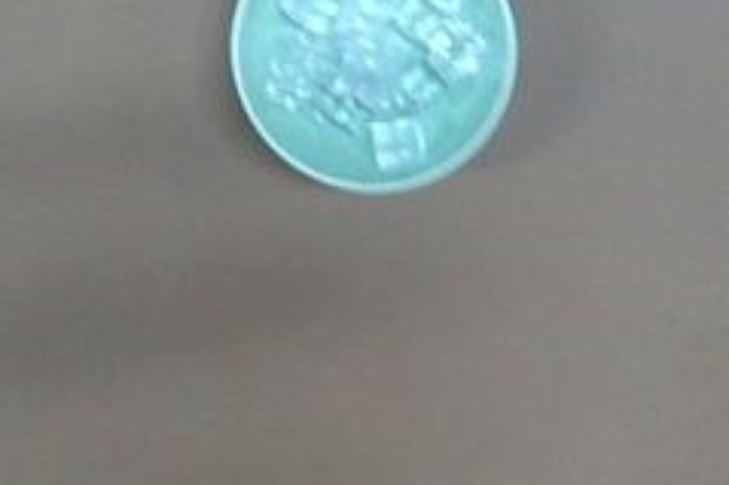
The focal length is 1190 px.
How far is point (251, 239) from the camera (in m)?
0.63
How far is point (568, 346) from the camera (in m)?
0.64
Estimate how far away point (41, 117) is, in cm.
61.5
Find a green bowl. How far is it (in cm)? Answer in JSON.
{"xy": [373, 44], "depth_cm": 57.7}
